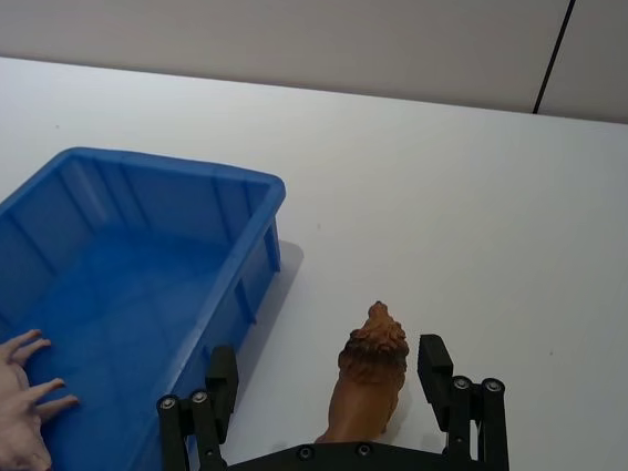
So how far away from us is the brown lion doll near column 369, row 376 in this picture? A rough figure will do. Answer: 20 centimetres
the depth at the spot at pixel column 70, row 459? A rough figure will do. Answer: 24 centimetres
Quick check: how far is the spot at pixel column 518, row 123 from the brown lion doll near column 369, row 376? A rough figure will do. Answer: 36 centimetres
